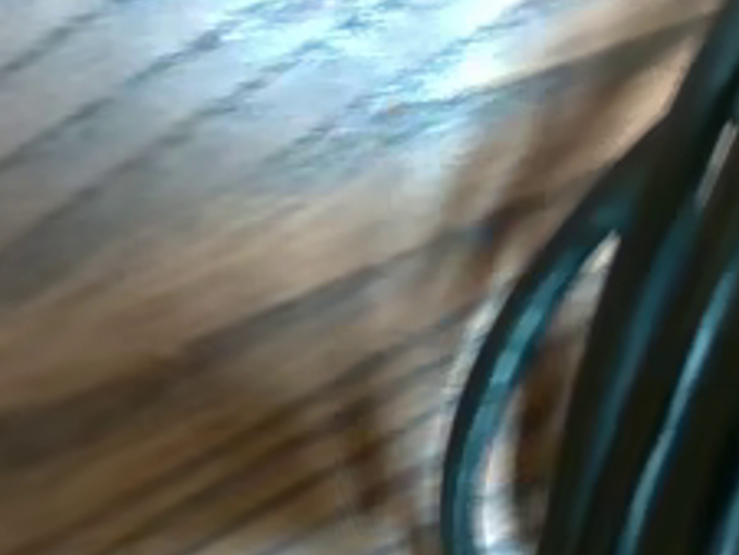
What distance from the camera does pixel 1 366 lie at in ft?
0.38

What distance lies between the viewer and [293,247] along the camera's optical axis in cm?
11.8

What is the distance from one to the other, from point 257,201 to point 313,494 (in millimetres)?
33

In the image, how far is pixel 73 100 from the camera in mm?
114

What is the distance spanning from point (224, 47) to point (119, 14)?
0.01 m

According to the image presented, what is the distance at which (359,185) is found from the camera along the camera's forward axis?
0.389 ft

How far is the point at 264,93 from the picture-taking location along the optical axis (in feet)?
0.38

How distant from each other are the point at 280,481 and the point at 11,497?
0.03m

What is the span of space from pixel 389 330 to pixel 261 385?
0.60 inches

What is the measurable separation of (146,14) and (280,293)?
31mm

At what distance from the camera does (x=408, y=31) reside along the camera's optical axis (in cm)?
11.8

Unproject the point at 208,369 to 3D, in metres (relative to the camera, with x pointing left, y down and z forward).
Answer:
(0.017, 0.010, 0.118)

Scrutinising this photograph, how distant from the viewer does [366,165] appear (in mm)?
119

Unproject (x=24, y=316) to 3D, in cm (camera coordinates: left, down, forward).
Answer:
(3.4, 0.4, 11.5)

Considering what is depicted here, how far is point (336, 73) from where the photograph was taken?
0.386ft

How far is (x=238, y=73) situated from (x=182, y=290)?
0.076 ft

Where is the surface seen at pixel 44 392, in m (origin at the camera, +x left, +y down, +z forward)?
(0.033, 0.012, 0.116)

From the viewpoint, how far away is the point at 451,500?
0.12 m
